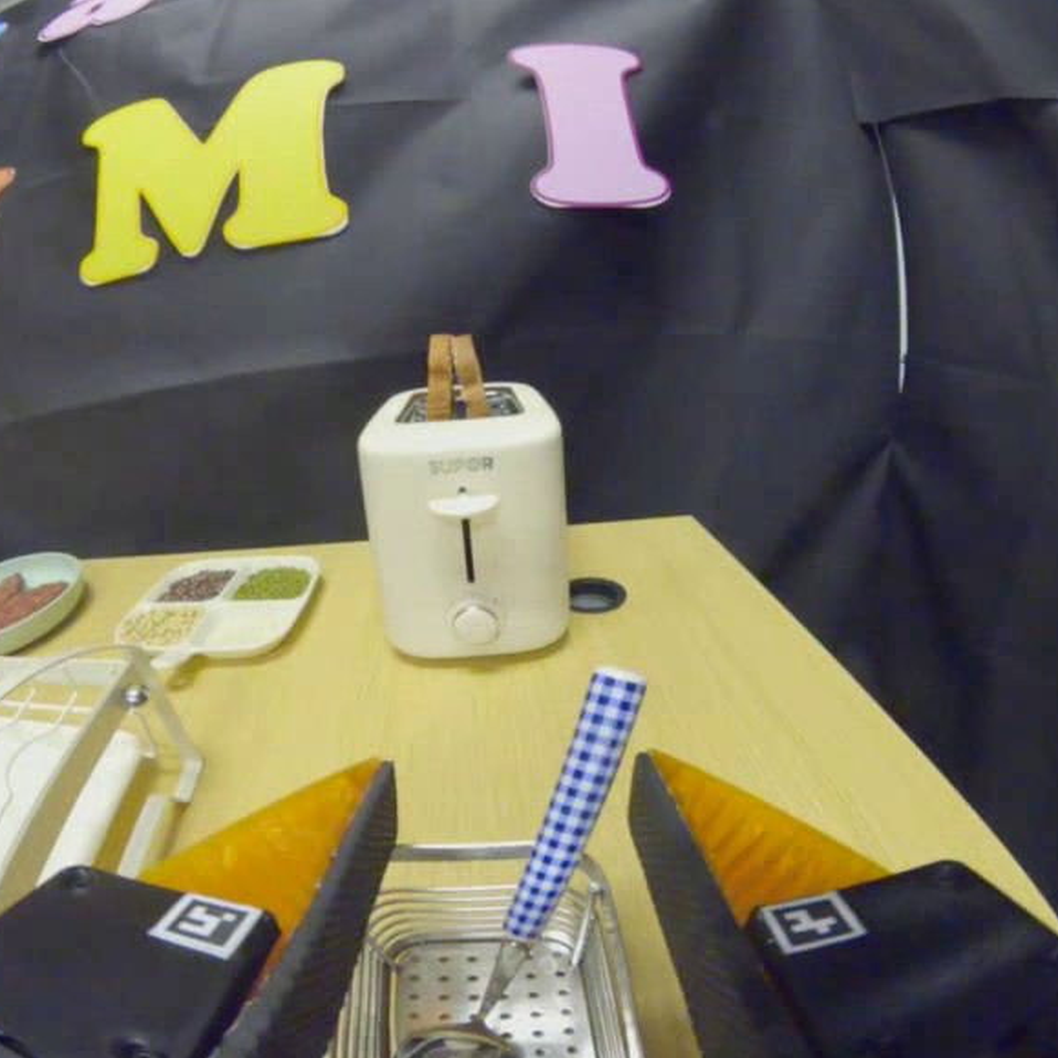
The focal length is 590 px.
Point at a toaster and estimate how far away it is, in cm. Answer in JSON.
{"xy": [465, 476], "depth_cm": 31.9}
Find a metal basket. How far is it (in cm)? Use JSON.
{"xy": [432, 938], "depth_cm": 17.4}
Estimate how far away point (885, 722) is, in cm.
28.1
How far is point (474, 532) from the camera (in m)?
0.330
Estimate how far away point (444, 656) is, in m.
0.371
